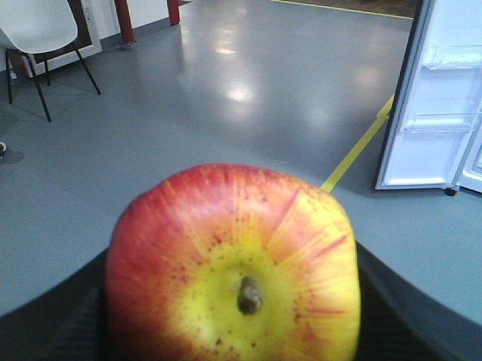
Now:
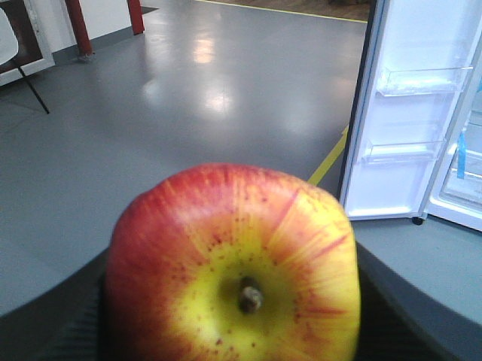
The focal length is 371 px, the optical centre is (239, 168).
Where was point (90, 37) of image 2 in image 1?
[133, 27]
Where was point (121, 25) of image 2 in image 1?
[160, 16]
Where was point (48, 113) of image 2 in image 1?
[99, 94]
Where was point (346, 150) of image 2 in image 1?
[389, 123]
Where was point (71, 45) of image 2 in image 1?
[115, 33]
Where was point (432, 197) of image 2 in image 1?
[465, 170]
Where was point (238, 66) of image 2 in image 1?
[271, 55]
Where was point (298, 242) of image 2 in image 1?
moved
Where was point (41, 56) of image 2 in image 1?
[91, 43]
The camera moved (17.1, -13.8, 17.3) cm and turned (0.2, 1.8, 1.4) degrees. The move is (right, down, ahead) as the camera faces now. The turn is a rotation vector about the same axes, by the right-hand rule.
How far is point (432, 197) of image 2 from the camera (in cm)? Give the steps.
In image 1: (465, 170)
Lens distortion: small
Without the rotation = (465, 170) rotated by (-0.2, -1.8, -1.4) degrees = (449, 166)
Disparity in y = 166 − 197 = -31 px
Pixels from centre = 166 − 168 = -2 px
Depth = (focal length × move down − pixels from centre × move ahead) / disparity = (371 × (-13.8) − (-2) × 17.3) / (-31) = (-5119.8 − (-34.6)) / (-31) = -5085.2 / (-31) = 164.0 cm
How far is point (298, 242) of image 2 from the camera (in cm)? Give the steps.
In image 1: it moved, so can't triangulate
Depth by eye ≈ 8.7 cm
